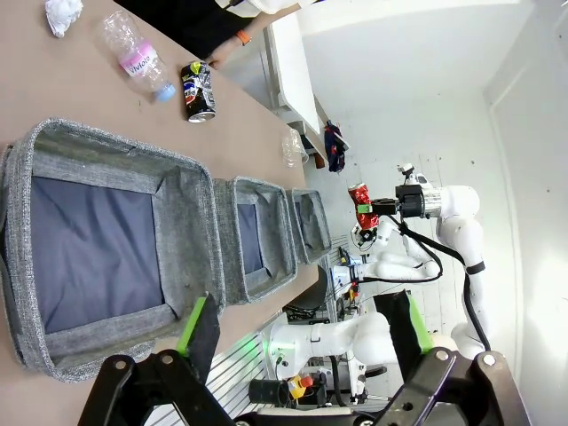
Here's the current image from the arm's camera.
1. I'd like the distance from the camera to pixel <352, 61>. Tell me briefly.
It's 258.2cm away.
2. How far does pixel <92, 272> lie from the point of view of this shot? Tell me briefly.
Estimated at 32.0cm.
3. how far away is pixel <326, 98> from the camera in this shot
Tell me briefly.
I'd estimate 335.8cm.
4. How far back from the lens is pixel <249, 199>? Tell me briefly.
Approximately 74.0cm.
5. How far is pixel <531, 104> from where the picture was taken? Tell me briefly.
It's roughly 216.3cm from the lens.
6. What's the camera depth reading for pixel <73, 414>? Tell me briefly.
The depth is 24.3cm.
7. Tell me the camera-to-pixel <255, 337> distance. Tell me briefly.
Looks like 98.5cm.
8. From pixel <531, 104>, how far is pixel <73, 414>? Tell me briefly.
The distance is about 332.3cm.
